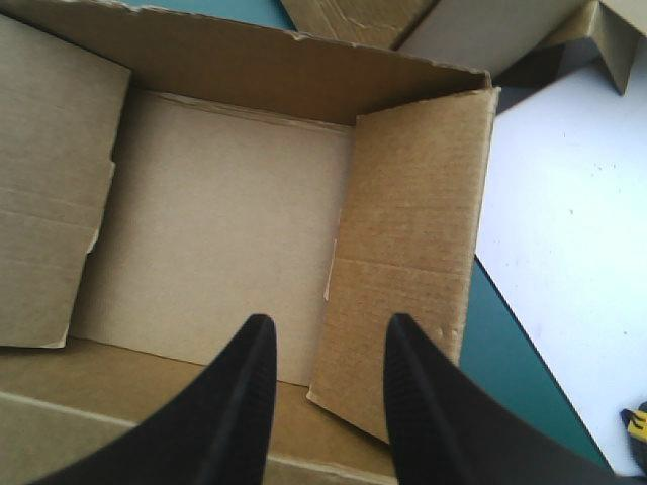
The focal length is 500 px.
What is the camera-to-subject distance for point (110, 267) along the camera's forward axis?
1.126 ft

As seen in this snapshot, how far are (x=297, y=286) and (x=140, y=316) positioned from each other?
0.11 meters

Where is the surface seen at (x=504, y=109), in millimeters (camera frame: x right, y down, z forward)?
(133, -80, 366)

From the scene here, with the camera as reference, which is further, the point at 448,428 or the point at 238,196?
the point at 238,196

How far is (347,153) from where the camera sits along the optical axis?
13.57 inches

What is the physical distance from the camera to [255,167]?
0.35 m

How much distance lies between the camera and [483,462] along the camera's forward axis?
6.4cm

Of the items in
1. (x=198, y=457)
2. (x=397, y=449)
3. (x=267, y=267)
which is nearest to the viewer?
(x=198, y=457)

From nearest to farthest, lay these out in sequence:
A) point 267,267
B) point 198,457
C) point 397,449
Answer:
point 198,457 < point 397,449 < point 267,267

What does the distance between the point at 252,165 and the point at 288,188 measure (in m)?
0.03

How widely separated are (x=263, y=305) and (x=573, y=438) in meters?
0.22

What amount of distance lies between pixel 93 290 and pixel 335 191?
177mm

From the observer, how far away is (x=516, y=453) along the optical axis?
0.217ft

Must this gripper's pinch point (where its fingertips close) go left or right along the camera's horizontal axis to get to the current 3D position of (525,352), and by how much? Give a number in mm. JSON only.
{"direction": "right", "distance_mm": 135}

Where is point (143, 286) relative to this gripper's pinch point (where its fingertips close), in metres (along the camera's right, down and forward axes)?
(-0.123, 0.014, 0.219)

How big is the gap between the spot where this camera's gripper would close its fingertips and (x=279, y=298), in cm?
21.6

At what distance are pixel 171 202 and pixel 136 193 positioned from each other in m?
0.03

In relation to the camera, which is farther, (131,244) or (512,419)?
(131,244)

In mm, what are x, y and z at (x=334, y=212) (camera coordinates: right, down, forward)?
(8, -4, 340)

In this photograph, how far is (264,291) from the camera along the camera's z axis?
0.34m

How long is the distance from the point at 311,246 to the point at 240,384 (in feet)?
0.83

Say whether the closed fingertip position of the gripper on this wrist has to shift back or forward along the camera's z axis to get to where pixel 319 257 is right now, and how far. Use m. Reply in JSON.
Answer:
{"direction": "forward", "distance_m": 0.215}

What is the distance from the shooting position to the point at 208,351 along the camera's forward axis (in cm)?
33.0

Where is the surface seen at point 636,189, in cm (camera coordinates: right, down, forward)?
(22.0, -2.1, 35.3)

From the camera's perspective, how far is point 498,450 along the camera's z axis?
67mm

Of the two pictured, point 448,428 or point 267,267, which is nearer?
point 448,428

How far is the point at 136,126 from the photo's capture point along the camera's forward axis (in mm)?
353
